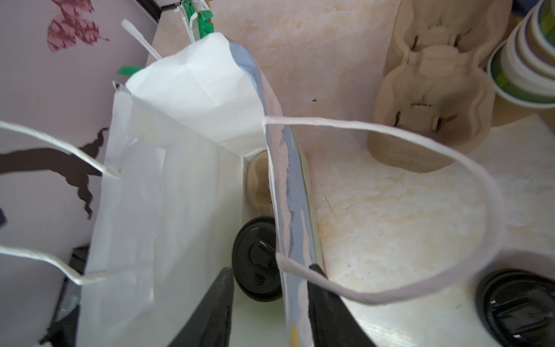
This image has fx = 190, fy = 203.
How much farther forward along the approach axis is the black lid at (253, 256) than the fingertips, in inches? 4.0 inches
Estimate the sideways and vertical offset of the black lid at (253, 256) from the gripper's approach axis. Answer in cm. 1.8 centimetres left, 11.1 centimetres down
